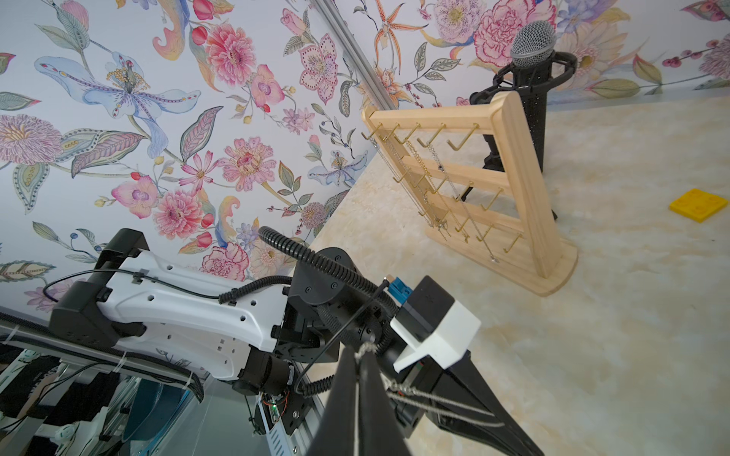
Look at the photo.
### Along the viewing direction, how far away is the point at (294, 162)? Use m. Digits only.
0.801

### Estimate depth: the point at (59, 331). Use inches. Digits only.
9.9

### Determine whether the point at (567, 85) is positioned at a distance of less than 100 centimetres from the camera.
yes

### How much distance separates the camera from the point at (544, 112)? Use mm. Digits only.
393

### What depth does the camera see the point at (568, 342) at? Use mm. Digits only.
317

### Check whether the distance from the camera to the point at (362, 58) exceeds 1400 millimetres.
no

